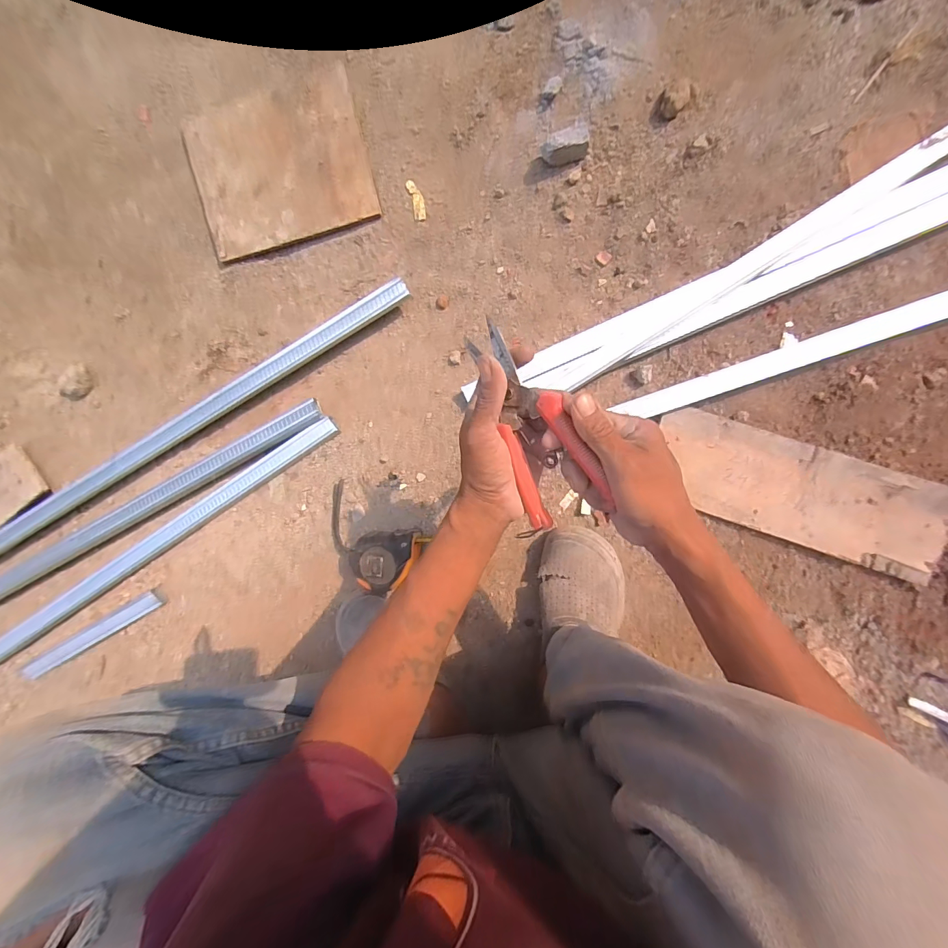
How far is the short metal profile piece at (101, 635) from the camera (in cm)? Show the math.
Edges: (23, 677), (159, 596)
Real size: about 24.1 cm
Size in pixels = sqrt((159 - 23)^2 + (677 - 596)^2) = 158 px
Focal length: about 410 px
Depth = focal length * real size / size in pixels = 410 * 24.1 / 158 = 62.5 cm
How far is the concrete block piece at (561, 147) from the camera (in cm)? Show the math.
Edges: (540, 157), (589, 136)
Real size: about 6.9 cm
Size in pixels = sqrt((589 - 540)^2 + (157 - 136)^2) = 53 px
Depth = focal length * real size / size in pixels = 410 * 6.9 / 53 = 53.4 cm
